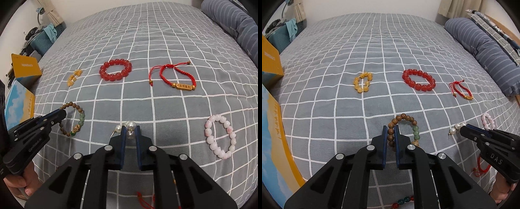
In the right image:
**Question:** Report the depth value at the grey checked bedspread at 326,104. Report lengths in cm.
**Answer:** The grey checked bedspread at 326,104 sits about 14.8 centimeters away.

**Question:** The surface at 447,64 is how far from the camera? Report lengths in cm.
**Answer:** The depth is 29.0 centimeters.

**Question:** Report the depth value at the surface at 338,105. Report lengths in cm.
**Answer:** It's about 15.1 centimeters away.

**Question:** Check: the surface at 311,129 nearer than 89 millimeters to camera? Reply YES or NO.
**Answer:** NO

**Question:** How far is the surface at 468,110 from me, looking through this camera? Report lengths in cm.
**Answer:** The depth is 17.9 centimeters.

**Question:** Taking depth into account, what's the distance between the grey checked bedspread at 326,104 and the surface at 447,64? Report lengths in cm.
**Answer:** roughly 37.7 centimeters

